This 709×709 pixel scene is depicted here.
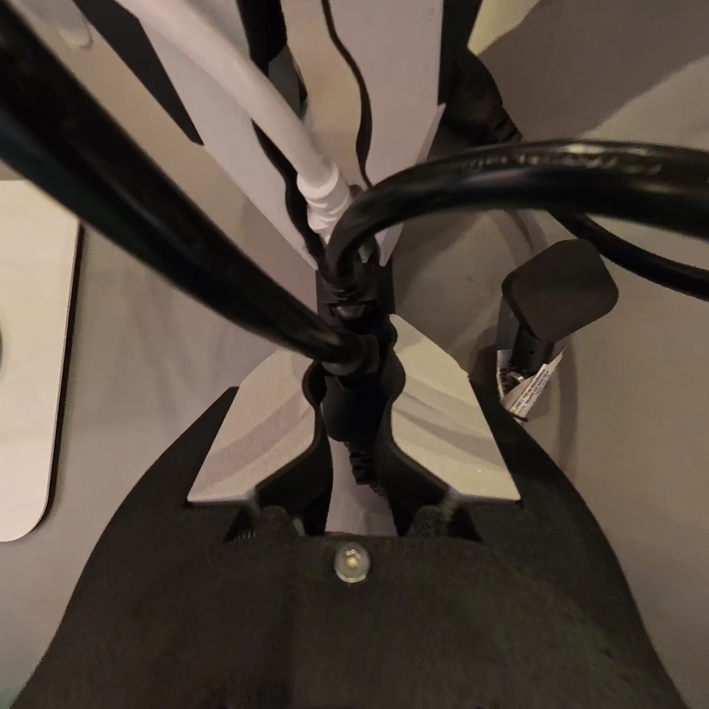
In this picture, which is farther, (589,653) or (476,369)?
(476,369)

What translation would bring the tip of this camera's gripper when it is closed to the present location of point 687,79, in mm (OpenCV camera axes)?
(174, -133, 13)

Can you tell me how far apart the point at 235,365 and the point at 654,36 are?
0.29m

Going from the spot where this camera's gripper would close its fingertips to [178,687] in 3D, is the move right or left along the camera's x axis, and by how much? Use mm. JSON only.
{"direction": "left", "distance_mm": 22}

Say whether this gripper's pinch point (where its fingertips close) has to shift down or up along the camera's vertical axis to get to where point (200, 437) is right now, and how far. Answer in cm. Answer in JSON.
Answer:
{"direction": "down", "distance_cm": 3.2}

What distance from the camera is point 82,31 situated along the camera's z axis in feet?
0.60

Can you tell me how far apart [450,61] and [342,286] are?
0.06 meters

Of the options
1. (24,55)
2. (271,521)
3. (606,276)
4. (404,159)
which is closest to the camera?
(24,55)

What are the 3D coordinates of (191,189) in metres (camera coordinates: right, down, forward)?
(-0.102, -0.103, 0.186)

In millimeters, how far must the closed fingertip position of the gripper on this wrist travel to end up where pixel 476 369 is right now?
70

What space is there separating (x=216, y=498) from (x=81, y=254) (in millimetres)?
218

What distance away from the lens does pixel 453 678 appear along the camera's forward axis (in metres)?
0.04

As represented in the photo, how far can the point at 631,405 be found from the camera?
0.15 metres

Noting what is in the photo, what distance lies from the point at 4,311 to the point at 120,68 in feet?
0.58

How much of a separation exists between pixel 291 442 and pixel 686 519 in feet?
0.65

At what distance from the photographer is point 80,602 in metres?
0.05

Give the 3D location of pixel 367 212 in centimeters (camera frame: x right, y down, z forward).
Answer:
(0.3, -2.9, 6.0)

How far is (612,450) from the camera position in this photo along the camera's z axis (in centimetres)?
15.0

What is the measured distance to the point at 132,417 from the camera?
7.15 inches

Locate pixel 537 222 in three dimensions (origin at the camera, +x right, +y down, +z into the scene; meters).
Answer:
(0.099, -0.071, 0.161)

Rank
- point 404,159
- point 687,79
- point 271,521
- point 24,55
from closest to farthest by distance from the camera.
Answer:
point 24,55, point 271,521, point 404,159, point 687,79

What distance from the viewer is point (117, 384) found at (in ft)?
0.60

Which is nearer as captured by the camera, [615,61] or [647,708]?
[647,708]

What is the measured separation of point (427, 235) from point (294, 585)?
167mm

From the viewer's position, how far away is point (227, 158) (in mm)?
94

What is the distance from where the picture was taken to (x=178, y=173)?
0.19 m

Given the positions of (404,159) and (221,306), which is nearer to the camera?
(221,306)
